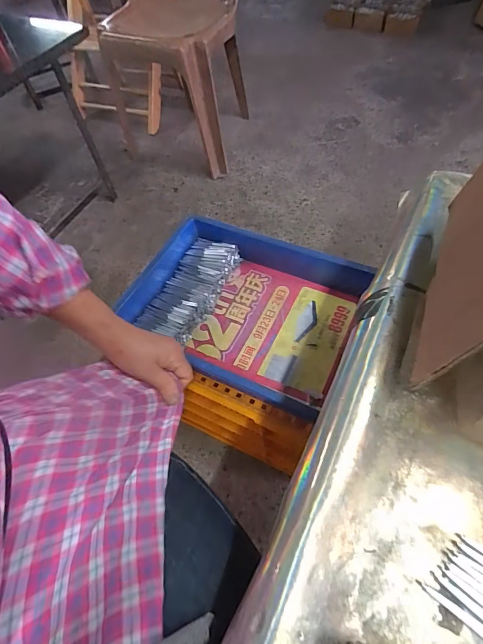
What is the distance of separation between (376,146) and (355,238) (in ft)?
1.504

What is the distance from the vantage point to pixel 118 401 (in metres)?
0.415

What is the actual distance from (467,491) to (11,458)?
0.339m

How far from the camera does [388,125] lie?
136.9 cm

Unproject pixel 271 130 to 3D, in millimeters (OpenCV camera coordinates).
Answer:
(117, -729, 1422)

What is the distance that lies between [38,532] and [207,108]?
3.780ft

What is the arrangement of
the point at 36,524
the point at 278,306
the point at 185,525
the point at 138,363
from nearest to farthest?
the point at 36,524
the point at 185,525
the point at 138,363
the point at 278,306

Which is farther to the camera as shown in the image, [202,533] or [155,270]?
[155,270]

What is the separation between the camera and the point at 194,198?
1.249 meters

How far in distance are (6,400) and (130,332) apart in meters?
0.138

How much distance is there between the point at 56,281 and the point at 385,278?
33.1cm

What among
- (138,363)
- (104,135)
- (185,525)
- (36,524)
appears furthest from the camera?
(104,135)

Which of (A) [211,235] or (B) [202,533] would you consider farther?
(A) [211,235]

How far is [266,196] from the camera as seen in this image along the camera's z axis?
4.043ft

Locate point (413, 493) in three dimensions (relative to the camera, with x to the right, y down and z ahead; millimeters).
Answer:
(123, 122, 272)

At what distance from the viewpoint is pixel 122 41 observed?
1.047 m

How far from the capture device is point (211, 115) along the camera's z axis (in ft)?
3.720

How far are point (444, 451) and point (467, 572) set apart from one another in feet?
0.249

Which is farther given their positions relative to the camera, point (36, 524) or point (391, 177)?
point (391, 177)

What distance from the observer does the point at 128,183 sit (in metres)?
1.314

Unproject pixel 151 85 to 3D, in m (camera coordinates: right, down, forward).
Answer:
(-0.330, -0.876, 1.391)

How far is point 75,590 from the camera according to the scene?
285mm

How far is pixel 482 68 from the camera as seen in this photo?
1.441 metres
